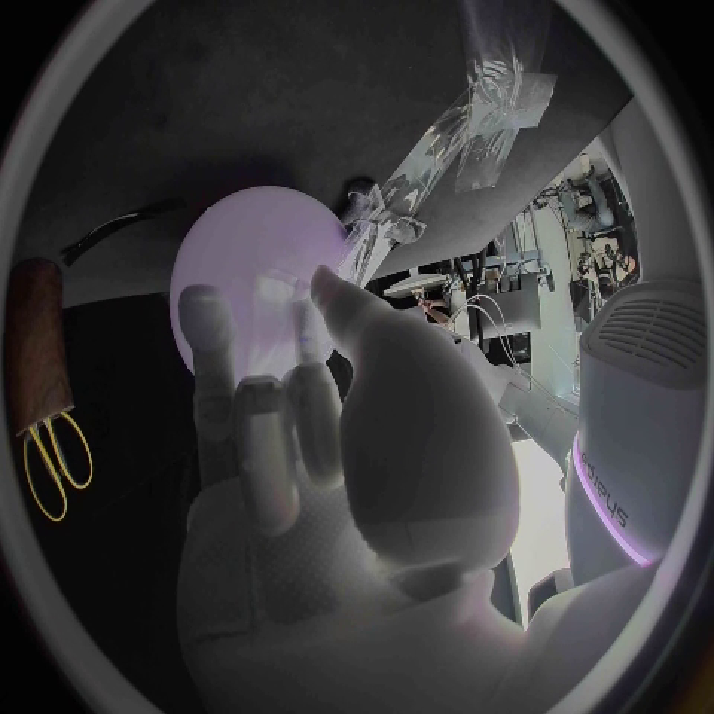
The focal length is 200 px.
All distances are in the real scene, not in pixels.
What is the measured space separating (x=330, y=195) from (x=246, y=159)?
0.331 ft

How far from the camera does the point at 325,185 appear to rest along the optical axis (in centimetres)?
17.4

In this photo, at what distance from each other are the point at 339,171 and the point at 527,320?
1465mm

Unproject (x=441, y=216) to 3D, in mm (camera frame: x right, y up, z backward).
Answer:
(151, 191, -291)

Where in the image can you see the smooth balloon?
(225, 268)

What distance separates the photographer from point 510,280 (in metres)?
1.077

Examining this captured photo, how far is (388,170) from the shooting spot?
16.7 centimetres

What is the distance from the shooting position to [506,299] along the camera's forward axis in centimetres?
110.2

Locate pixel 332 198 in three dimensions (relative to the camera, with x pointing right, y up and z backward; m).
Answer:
(-0.022, 0.142, -0.198)

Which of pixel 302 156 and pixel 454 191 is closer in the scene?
pixel 302 156

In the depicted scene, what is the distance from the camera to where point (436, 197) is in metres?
0.232

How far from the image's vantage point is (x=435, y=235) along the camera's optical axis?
0.378m

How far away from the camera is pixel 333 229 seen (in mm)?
135

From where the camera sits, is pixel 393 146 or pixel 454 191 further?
pixel 454 191

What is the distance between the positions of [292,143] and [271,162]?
2.4cm

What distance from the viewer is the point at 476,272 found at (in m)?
0.717

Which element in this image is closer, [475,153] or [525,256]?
[475,153]

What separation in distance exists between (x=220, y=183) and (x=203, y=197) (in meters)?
0.021
